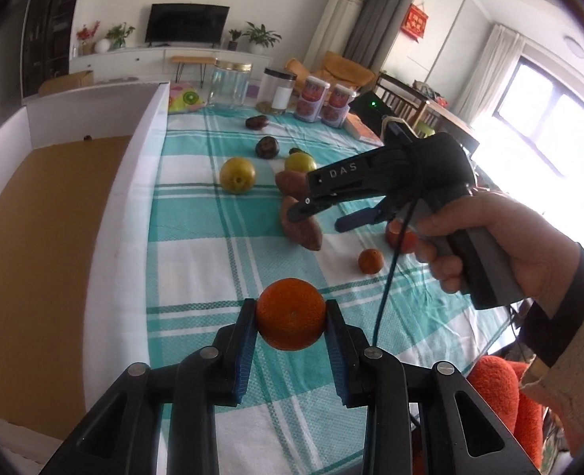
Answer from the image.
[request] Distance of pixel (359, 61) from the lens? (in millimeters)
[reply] About 2075 mm
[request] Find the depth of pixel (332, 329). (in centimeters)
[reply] About 9.4 cm
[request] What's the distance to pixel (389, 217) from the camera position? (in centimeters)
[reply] About 26.0 cm
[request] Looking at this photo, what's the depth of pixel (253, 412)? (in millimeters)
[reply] About 156 mm
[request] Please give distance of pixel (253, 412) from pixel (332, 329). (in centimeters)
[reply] About 12.8 cm
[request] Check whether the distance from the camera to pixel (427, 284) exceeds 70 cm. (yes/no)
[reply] No
